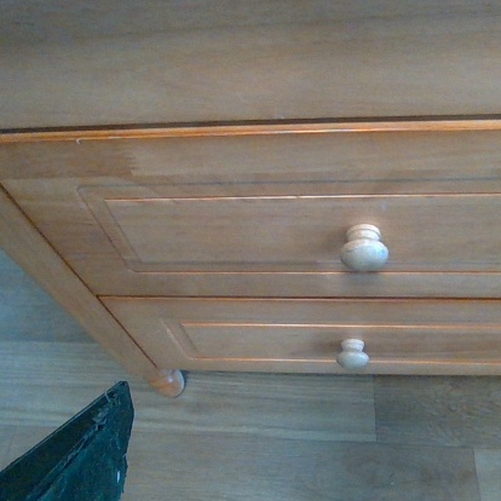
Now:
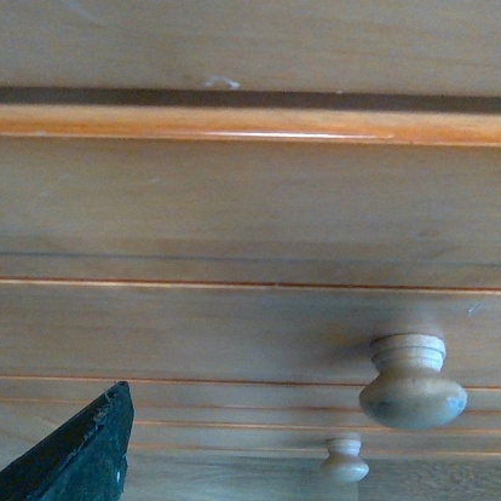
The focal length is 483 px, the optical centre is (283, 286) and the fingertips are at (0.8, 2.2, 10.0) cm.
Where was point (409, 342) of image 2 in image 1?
[360, 227]
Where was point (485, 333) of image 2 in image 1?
[395, 222]
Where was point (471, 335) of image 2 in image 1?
[389, 223]
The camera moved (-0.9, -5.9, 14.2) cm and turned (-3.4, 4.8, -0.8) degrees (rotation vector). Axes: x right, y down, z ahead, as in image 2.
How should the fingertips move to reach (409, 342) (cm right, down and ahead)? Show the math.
Same point in image 1: (360, 227)
Lens distortion: small
With the camera's turn undone = (360, 227) rotated by (3.4, -4.8, 0.8) degrees = (320, 199)
Disparity in y = 199 - 342 = -143 px
Pixels from centre = 199 - 286 = -87 px
Depth = (focal length × move down - pixels from centre × move ahead) / disparity = (483 × (-5.9) - (-87) × 14.2) / (-143) = (-2849.7 - (-1235.4)) / (-143) = -1614.3 / (-143) = 11.3 cm
Right of the camera = (x - centre x) × depth / focal length = (409 - 283) × 11.3 / 483 = 2.9 cm
Down from the camera = (y - centre y) × depth / focal length = (342 - 286) × 11.3 / 483 = 1.3 cm
Offset = (right, down, depth) - fingertips = (2.9, 1.3, 11.3) - (0.8, 2.2, 10.0) = (2.1, -0.9, 1.3) cm
Between the fingers? no
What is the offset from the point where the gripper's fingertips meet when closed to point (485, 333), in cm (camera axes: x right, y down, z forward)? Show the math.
Same point in image 1: (395, 222)
Lens distortion: small
With the camera's turn undone = (395, 222) rotated by (3.4, -4.8, 0.8) degrees = (355, 195)
Disparity in y = 195 - 333 = -138 px
Pixels from centre = 195 - 286 = -91 px
Depth = (focal length × move down - pixels from centre × move ahead) / disparity = (483 × (-5.9) - (-91) × 14.2) / (-138) = (-2849.7 - (-1292.2)) / (-138) = -1557.5 / (-138) = 11.3 cm
Right of the camera = (x - centre x) × depth / focal length = (485 - 283) × 11.3 / 483 = 4.7 cm
Down from the camera = (y - centre y) × depth / focal length = (333 - 286) × 11.3 / 483 = 1.1 cm
Offset = (right, down, depth) - fingertips = (4.7, 1.1, 11.3) - (0.8, 2.2, 10.0) = (3.9, -1.1, 1.3) cm
Between the fingers? no
